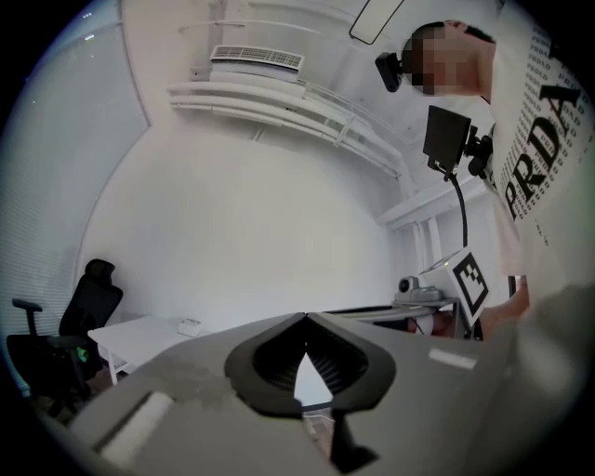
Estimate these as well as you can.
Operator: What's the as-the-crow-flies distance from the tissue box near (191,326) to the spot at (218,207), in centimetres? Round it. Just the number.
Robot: 96
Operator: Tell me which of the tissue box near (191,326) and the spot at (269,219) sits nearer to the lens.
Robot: tissue box near (191,326)
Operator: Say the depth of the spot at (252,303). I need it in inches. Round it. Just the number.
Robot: 40
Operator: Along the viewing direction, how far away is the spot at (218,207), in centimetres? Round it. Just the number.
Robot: 111
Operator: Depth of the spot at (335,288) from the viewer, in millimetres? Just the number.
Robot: 1260
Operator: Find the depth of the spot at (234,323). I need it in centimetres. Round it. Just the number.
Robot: 93
